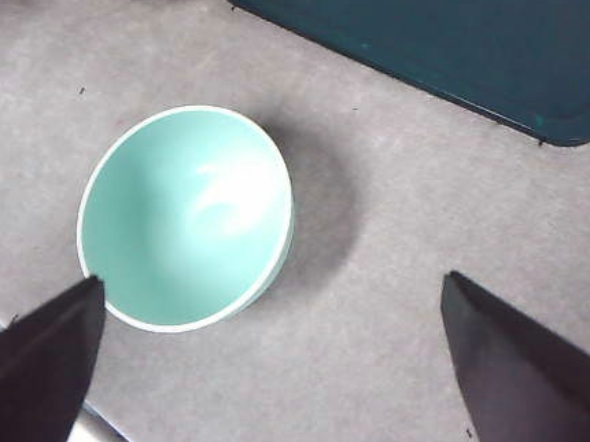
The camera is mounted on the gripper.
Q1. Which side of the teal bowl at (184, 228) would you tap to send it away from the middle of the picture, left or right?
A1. Right.

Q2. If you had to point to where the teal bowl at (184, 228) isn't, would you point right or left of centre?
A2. Right.

